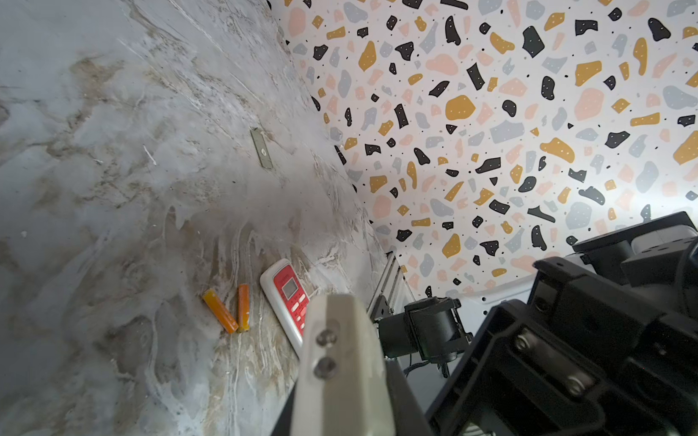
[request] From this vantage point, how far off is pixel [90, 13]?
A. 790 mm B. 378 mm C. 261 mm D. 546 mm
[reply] C. 261 mm
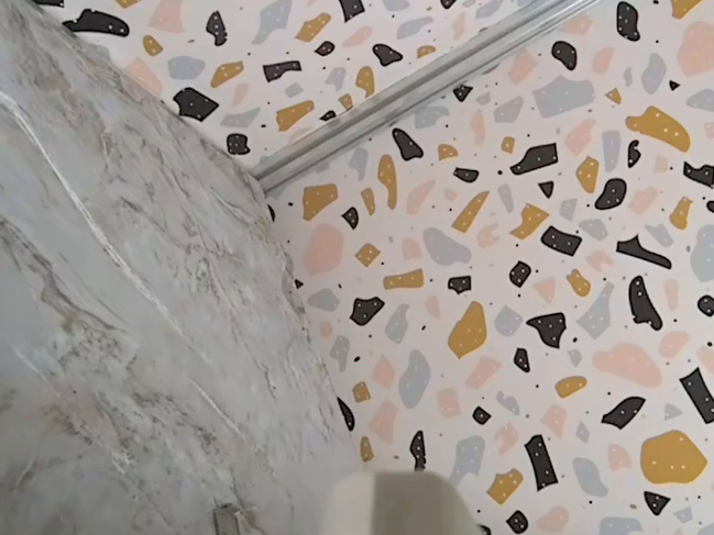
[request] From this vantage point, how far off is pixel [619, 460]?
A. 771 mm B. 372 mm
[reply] A. 771 mm
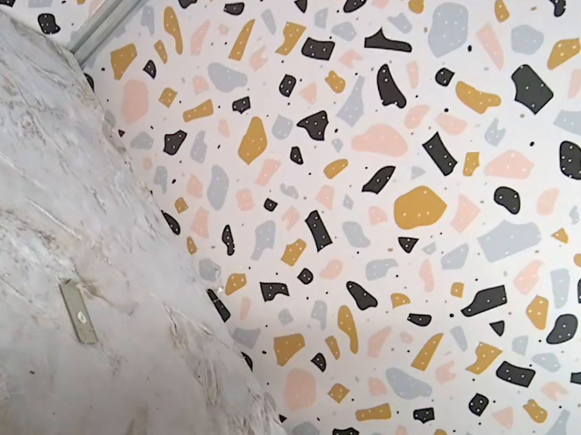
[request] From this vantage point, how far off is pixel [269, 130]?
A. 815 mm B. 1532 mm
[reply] A. 815 mm
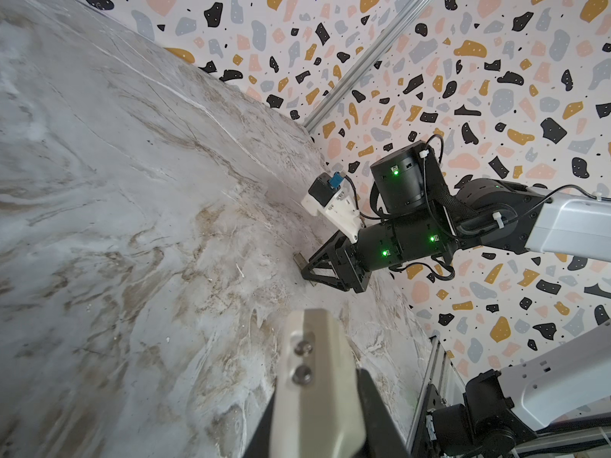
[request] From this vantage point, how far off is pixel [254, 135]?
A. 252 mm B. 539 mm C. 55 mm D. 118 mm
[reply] B. 539 mm
